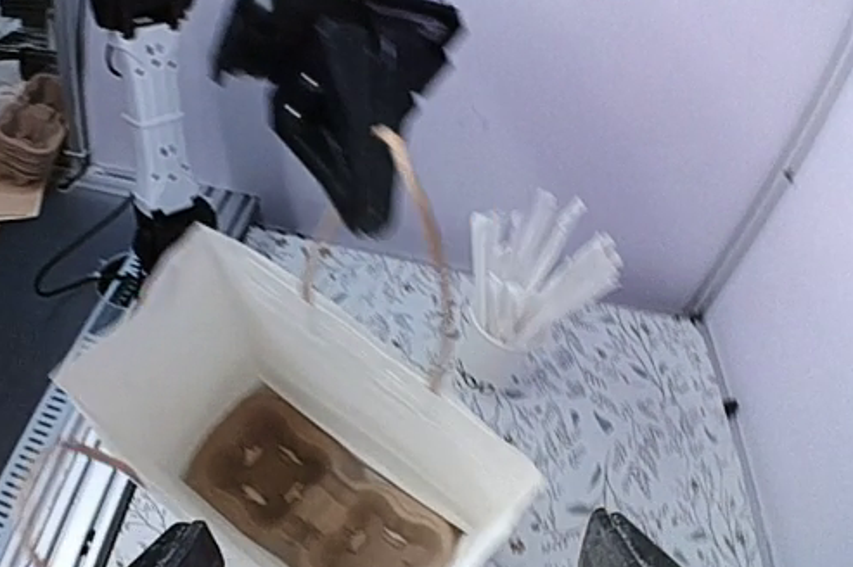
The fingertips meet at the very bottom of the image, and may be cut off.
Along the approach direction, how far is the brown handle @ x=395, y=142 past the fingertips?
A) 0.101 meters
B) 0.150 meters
B)
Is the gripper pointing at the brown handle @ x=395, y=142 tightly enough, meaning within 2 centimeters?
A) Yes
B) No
B)
